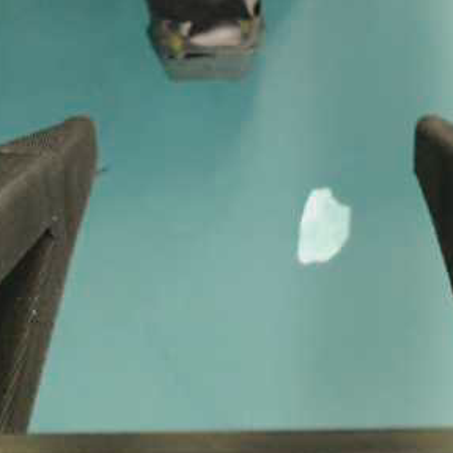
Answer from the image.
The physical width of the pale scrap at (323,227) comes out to 13mm.
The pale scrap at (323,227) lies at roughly 239mm from the camera.
